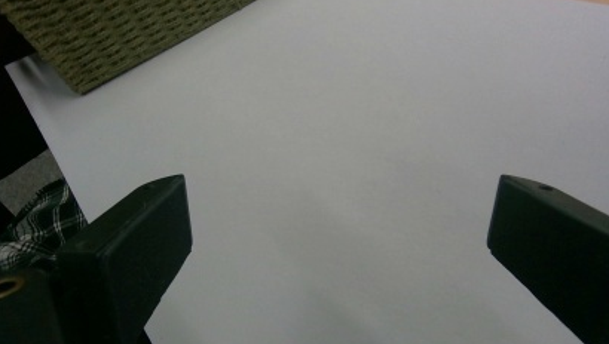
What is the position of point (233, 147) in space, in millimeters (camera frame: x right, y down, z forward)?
(-63, -22, 291)

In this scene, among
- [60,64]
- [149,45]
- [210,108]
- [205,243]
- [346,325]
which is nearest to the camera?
[346,325]

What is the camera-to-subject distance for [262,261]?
0.219 meters

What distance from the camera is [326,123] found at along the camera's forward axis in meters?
0.289

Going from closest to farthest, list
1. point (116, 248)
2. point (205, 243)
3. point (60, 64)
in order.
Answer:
point (116, 248), point (205, 243), point (60, 64)

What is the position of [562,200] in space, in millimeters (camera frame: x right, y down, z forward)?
(62, 7, 77)

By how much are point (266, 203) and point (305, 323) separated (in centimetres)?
9.2

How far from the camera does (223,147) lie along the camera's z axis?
0.293 metres

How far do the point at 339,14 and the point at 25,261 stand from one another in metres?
0.442

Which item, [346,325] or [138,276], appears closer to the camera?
[138,276]

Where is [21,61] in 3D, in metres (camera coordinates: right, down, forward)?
(-0.406, -0.159, 0.466)

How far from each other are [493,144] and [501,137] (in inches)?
0.40

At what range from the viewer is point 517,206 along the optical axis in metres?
0.084

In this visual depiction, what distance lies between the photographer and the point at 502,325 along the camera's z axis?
17.1cm

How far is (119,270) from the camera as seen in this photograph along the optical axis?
0.062 m

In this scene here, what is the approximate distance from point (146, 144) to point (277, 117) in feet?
0.428

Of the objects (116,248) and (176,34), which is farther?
(176,34)

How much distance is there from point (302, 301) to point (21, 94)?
17.86 inches

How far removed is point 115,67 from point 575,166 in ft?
1.535

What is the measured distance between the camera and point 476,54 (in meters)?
0.310

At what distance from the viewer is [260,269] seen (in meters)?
0.216

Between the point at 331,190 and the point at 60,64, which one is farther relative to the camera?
the point at 60,64

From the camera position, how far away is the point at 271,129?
29.7 cm
